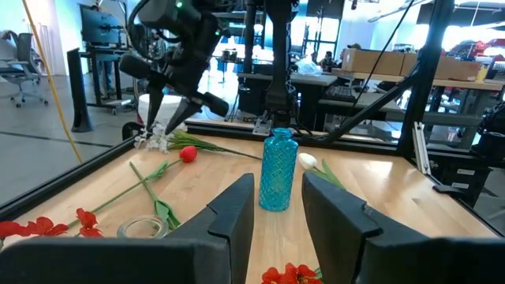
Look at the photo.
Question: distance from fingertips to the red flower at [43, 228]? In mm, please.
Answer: 256

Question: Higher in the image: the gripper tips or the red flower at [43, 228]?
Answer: the gripper tips

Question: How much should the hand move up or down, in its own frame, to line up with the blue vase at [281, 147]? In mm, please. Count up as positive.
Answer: -82

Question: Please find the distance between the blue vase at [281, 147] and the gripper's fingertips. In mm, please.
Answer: 284

